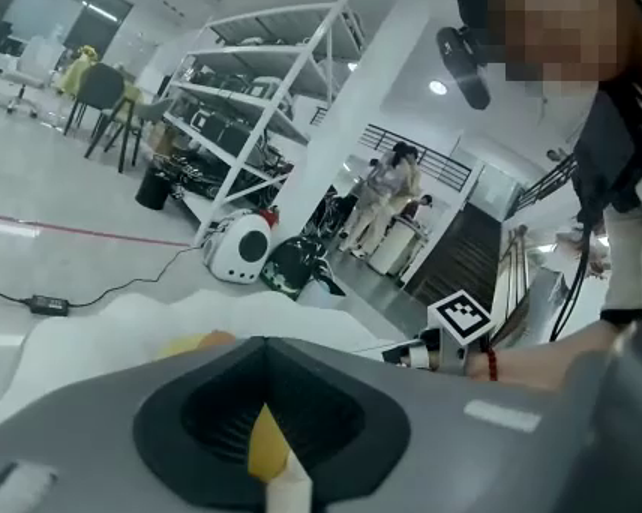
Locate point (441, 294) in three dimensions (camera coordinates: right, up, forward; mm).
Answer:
(1817, -586, 3334)

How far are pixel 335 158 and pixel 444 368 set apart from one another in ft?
5.153

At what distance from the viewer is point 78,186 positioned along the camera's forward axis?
0.843 meters

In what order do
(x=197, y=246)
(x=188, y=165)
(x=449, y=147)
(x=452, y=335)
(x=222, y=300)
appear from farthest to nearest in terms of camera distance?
(x=449, y=147) → (x=188, y=165) → (x=197, y=246) → (x=222, y=300) → (x=452, y=335)

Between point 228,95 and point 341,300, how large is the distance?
162.0 cm

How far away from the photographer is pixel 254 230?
1.144 metres

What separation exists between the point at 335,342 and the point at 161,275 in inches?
31.92

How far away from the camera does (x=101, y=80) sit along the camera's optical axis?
3.319ft

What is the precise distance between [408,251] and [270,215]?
8.182 ft

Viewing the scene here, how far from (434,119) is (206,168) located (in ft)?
23.588

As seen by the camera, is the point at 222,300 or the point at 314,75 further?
the point at 314,75

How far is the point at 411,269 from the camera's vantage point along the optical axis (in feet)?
10.255

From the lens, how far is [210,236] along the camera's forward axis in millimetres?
1162

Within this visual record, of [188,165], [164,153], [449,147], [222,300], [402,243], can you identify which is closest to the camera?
[222,300]

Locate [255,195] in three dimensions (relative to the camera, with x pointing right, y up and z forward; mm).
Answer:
(-598, 571, 1983)

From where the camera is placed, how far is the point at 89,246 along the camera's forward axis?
64.9 centimetres

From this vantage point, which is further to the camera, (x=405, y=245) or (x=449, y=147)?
(x=449, y=147)

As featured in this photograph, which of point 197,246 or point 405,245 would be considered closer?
point 197,246

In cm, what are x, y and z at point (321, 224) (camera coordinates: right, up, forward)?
(1.3, 32.7, 228.9)

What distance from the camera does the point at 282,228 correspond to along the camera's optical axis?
1618 mm

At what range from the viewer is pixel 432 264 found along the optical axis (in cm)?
312.9

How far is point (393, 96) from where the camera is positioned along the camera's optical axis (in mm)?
6047

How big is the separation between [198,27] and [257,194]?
486.5 centimetres
